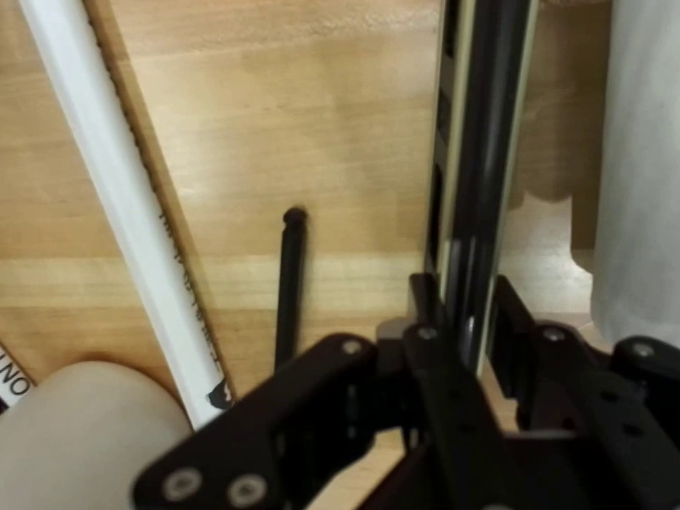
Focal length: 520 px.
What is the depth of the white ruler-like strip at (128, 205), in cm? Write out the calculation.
Real span ≈ 2.1 cm
Edges: (105, 215), (155, 195)
Apparent span = √((155 − 105)² + (215 − 195)²) = 54 px
Distance from the camera = focal length × real span ÷ apparent span = 520 × 2.1 ÷ 54 = 20.2 cm
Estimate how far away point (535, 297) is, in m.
0.200
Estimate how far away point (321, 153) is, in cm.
19.1
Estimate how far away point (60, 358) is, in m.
0.277
